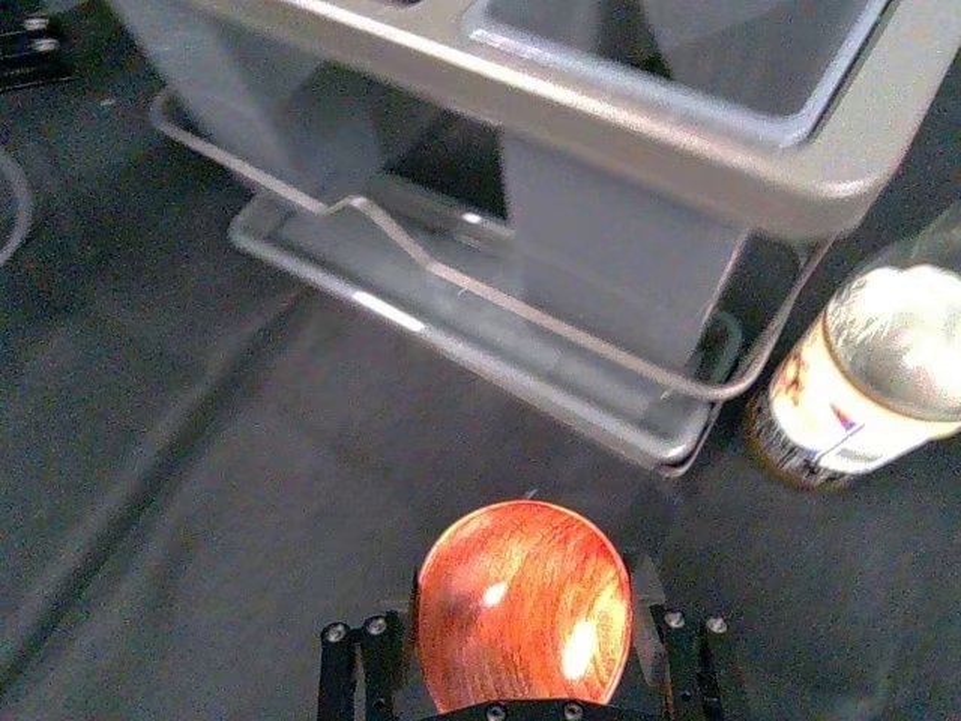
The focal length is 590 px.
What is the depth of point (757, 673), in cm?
20.3
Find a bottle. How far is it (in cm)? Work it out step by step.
Location: (865, 389)
Edge pixels: (834, 293), (932, 439)
Size in the image = √((932 - 834)² + (439 - 293)²) = 176 px
Physical size ≈ 4.6 cm
Distance = focal length · physical size / size in the image = 590 · 4.6 / 176 = 15.4 cm
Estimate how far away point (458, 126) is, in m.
0.32
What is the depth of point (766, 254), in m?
0.27
